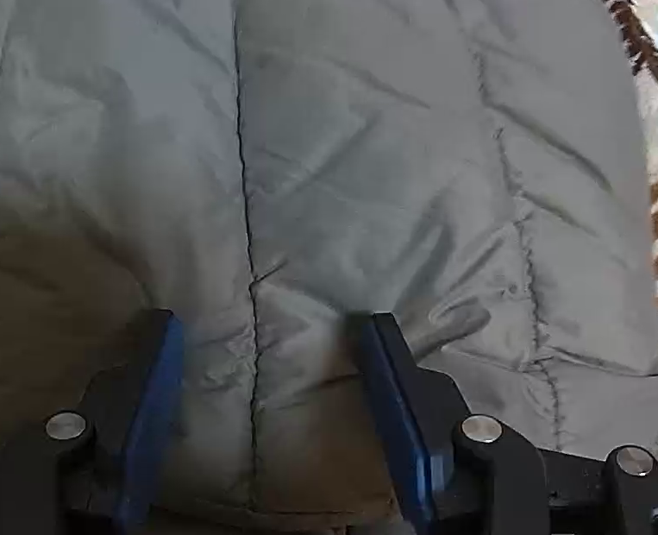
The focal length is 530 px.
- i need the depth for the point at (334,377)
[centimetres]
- 11.4 cm.
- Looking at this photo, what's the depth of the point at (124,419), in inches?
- Roughly 3.1 in.
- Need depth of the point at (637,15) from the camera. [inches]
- Around 11.5 in.
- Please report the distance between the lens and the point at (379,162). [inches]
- I'd say 5.2 in.
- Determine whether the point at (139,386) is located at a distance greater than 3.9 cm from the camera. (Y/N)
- Y
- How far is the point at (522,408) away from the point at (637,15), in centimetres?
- It's about 31.7 cm.
